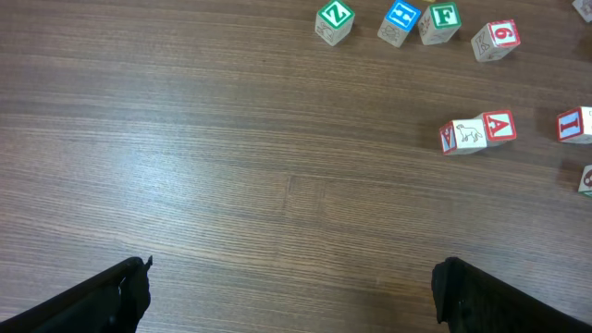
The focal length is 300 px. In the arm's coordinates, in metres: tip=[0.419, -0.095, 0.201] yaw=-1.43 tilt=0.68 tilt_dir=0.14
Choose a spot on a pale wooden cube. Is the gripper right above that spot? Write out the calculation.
Pale wooden cube: at (496, 40)
Where the gripper would land: (295, 247)
Gap right in the picture ~ 0.207 m
Gap up in the picture ~ 0.211 m
Picture right, in the arm's axes = (cos(yaw), sin(yaw)) = (cos(-1.43), sin(-1.43)) = (0.140, -0.990)
Picture up, in the arm's axes = (-sin(yaw), cos(yaw)) = (0.990, 0.140)
Move = gap right * picture right + gap up * picture up = 0.207 * (0.140, -0.990) + 0.211 * (0.990, 0.140) = (0.238, -0.175) m
New position = tip + move = (0.419, -0.095) + (0.238, -0.175) = (0.657, -0.270) m
Distance to move = sqrt(0.238**2 + (-0.175)**2) = 0.295 m
Lined up (within 0.02 m)? 0.295 >= 0.02, so no
